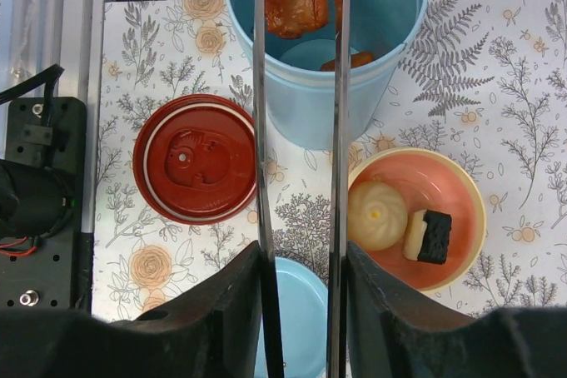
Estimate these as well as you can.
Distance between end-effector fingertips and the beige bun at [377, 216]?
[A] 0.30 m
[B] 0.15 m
B
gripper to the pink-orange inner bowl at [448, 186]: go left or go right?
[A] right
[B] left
A
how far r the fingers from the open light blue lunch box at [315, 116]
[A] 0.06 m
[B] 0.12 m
B
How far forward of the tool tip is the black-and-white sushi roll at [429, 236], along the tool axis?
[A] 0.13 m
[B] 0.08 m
B
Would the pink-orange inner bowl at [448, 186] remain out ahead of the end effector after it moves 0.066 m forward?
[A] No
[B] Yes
B
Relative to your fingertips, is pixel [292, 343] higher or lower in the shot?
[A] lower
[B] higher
A
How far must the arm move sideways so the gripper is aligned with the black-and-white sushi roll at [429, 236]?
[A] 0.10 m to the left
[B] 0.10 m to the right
B
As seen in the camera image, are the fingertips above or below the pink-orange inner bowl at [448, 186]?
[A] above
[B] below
B
